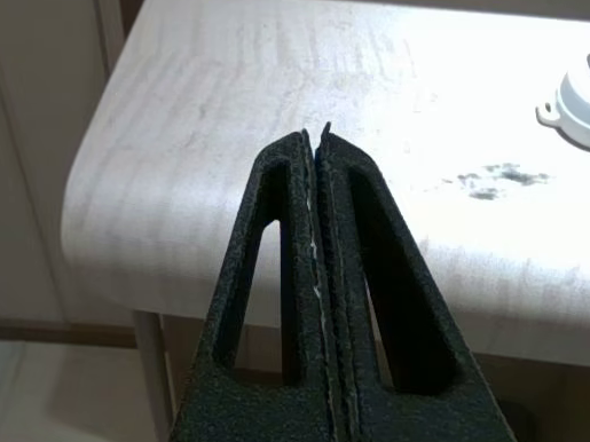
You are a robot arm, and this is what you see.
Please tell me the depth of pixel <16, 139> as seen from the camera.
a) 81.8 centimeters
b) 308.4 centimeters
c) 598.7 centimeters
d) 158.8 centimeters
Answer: a
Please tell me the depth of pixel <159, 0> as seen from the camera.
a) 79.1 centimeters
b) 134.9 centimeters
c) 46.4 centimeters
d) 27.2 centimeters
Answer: c
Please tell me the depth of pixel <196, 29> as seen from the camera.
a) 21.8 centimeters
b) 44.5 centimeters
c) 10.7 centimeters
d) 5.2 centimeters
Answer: b
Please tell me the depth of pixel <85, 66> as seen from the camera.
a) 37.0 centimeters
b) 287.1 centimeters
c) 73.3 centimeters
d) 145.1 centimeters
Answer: c
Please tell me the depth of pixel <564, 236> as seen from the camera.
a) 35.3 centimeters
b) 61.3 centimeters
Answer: a
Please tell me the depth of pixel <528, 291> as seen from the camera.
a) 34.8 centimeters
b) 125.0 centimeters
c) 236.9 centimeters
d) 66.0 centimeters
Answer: a
